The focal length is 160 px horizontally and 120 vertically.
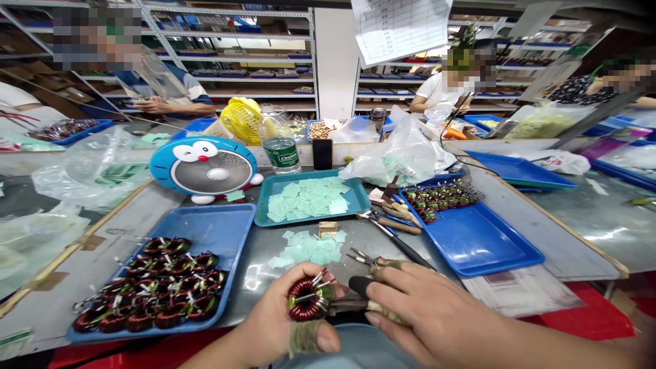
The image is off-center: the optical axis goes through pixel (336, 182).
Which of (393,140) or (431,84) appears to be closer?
(393,140)

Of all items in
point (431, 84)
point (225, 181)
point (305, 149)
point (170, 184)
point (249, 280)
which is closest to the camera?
point (249, 280)

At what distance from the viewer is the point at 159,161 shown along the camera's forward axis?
0.382 meters

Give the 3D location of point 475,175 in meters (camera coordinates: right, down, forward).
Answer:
(0.488, -0.034, 0.570)

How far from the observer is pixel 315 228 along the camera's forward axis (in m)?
0.464

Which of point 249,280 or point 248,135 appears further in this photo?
point 248,135

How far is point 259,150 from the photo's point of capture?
629 millimetres

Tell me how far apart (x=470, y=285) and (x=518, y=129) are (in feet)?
3.123

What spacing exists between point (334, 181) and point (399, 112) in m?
0.734

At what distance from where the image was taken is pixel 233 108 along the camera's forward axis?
613mm

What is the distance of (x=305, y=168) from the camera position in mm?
669

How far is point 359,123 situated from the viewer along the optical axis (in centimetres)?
62.2

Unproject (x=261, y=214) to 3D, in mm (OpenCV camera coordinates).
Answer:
(-219, 122, 470)

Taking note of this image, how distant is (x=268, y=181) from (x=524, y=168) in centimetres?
112.4

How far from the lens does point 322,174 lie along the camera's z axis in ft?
2.022

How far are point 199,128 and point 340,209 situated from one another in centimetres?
109.2

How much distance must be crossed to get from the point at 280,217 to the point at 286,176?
203 millimetres

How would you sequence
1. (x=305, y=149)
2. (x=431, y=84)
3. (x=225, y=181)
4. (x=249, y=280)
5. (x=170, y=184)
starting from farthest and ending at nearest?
(x=431, y=84), (x=305, y=149), (x=225, y=181), (x=170, y=184), (x=249, y=280)

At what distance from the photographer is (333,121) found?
973 millimetres

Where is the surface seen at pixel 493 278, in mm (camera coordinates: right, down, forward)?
(374, 305, 385)

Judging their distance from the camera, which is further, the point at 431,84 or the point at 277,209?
the point at 431,84

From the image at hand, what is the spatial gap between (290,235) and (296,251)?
2.30 inches

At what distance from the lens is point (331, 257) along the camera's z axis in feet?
1.313
